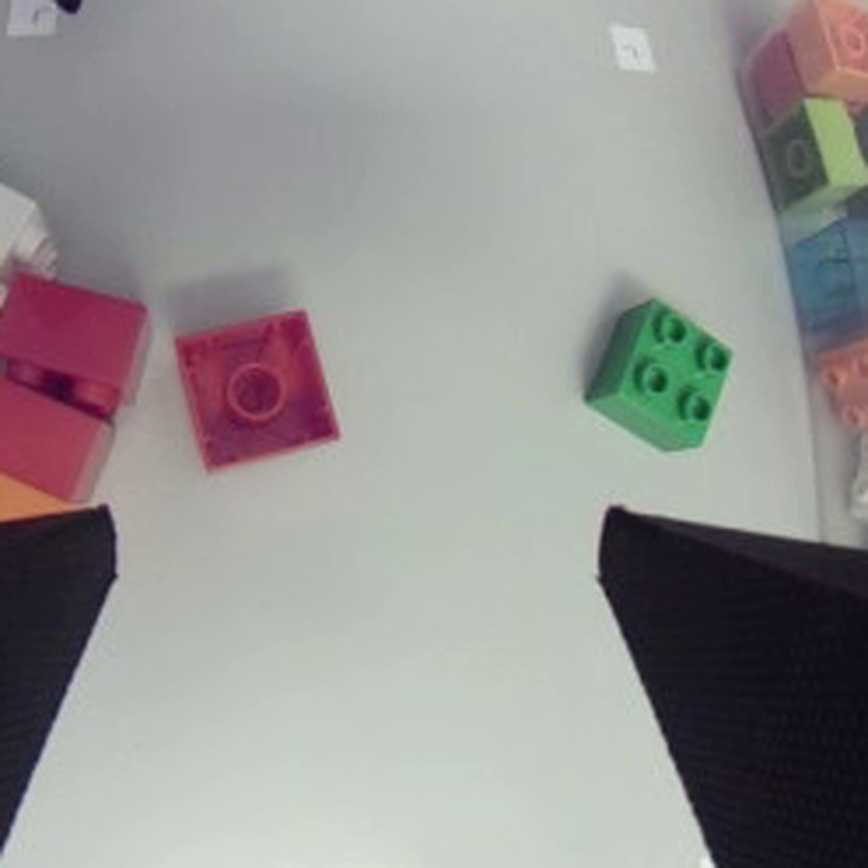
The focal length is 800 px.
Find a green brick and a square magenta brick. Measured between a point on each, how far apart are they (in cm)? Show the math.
Green brick: at (659, 379), depth: about 20.6 cm
Square magenta brick: at (264, 414), depth: about 17.9 cm
Gap in the image plane: about 10.3 cm
Depth gap = 20.6 - 17.9 = 2.7 cm
Total distance = sqrt(gap in the image plane^2 + depth gap^2) = sqrt(10.3^2 + 2.7^2) = 10.6 cm
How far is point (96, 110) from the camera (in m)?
0.210
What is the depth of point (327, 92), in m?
0.227
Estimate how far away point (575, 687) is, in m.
0.202
